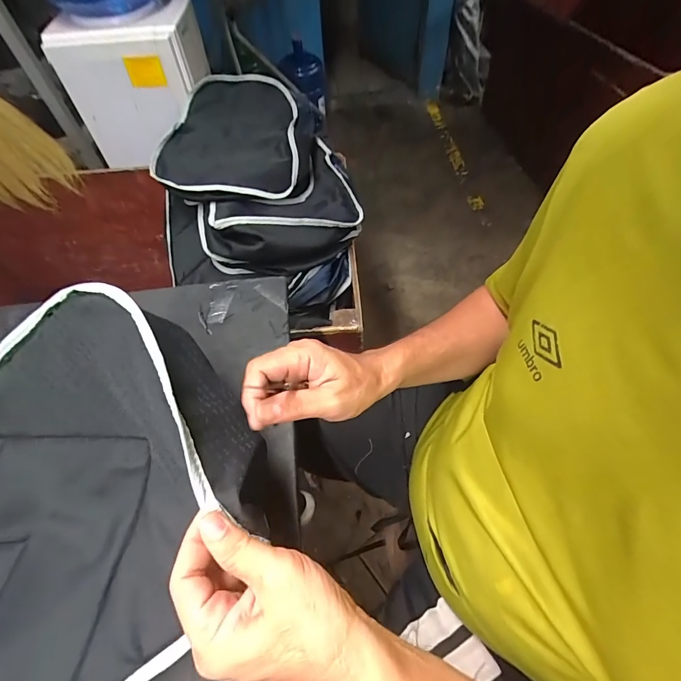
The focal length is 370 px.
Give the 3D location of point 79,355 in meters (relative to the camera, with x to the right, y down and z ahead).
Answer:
(-0.233, 0.013, 0.333)

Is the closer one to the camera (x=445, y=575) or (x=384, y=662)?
(x=384, y=662)

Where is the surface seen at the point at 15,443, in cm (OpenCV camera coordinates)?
(-30.8, 9.8, 35.5)

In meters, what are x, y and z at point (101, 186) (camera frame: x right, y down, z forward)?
(-0.693, -0.446, 1.081)

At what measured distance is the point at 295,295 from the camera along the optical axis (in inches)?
29.43

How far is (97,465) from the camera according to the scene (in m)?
0.338

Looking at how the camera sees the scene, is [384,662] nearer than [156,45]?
Yes

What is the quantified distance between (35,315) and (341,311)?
1.524ft

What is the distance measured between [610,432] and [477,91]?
8.740 feet

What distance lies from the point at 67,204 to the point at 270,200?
2.498 ft

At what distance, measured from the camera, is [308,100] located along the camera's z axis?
2095 millimetres

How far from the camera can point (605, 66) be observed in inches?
57.73

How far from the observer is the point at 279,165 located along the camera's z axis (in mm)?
805

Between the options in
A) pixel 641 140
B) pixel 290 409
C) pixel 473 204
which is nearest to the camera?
pixel 641 140

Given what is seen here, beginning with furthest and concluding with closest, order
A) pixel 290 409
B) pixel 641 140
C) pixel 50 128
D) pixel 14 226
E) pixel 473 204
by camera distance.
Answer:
pixel 473 204, pixel 50 128, pixel 14 226, pixel 290 409, pixel 641 140

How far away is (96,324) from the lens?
1.061 feet

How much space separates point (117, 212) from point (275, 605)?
127.0 centimetres

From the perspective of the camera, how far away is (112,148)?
1137mm

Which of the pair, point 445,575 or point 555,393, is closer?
point 555,393

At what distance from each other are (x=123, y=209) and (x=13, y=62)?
2.052 feet

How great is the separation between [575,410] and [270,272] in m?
0.625

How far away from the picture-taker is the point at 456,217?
1855mm

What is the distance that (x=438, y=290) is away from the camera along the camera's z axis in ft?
5.275
